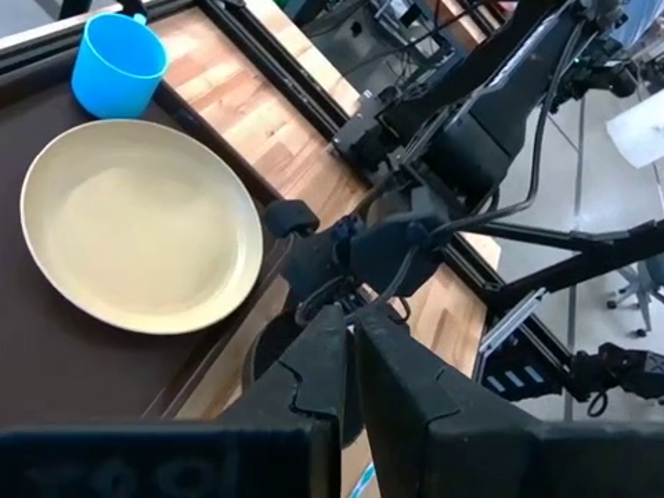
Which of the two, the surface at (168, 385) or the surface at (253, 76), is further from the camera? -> surface at (253, 76)
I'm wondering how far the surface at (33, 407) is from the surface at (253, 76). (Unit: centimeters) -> 56.2
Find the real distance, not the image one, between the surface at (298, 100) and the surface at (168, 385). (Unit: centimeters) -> 50.8
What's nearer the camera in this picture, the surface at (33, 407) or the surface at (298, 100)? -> surface at (33, 407)
